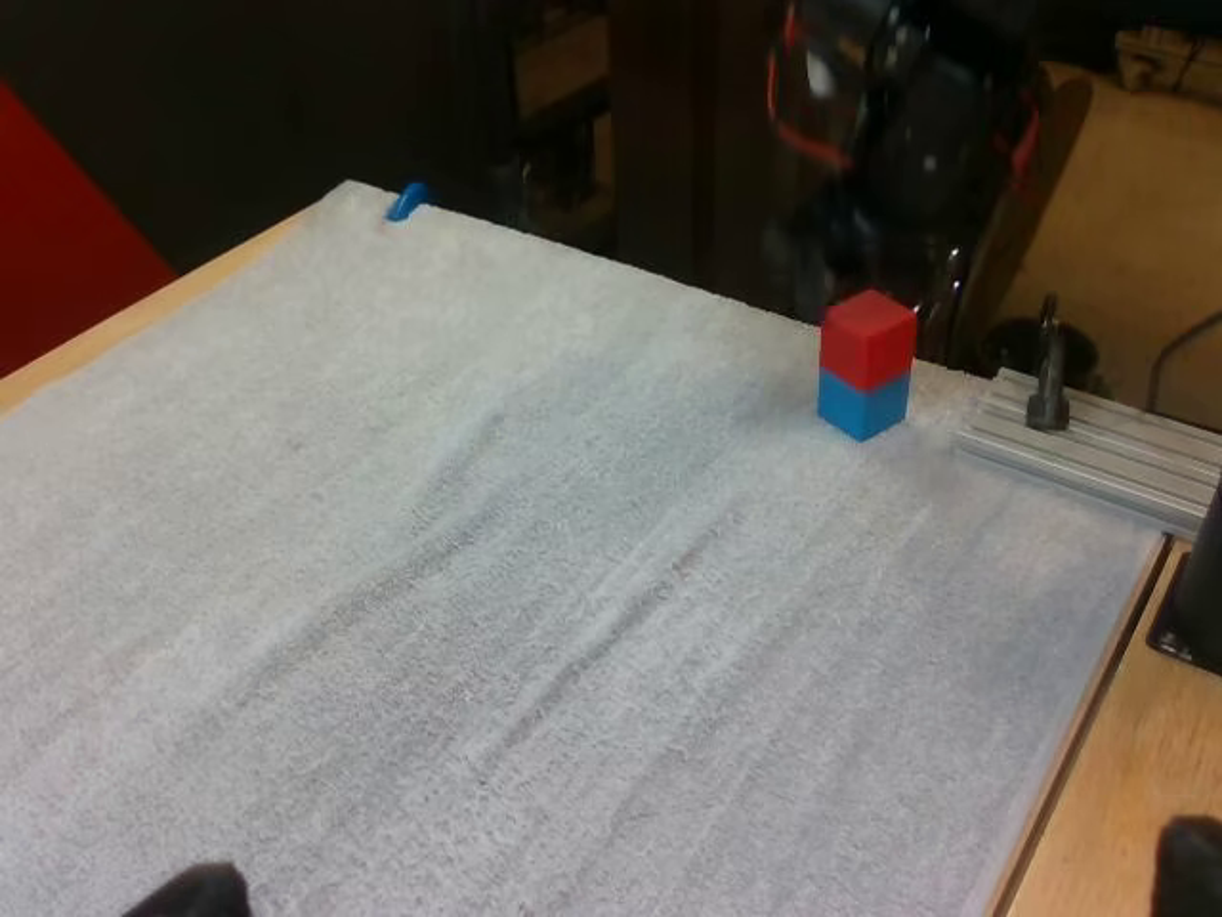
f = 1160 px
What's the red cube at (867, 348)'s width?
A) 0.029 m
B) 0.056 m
B
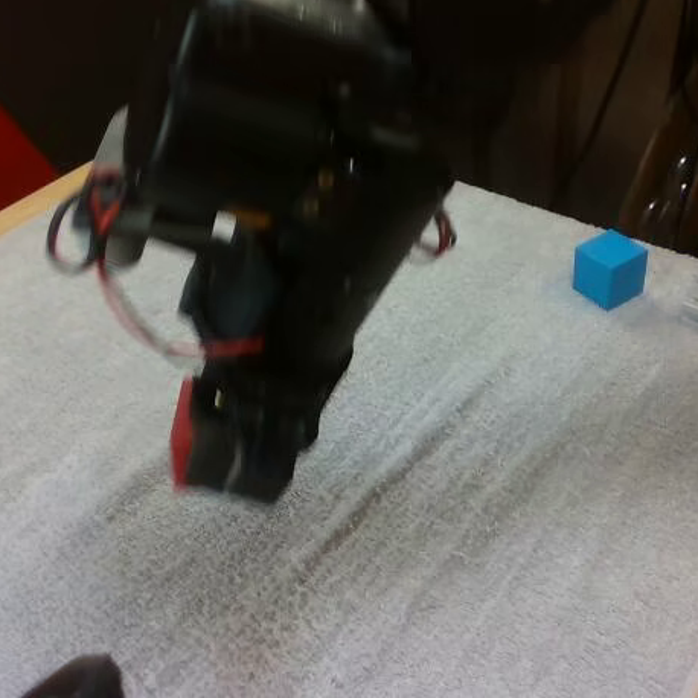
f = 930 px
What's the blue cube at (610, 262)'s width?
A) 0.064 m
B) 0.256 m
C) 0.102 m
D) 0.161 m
A
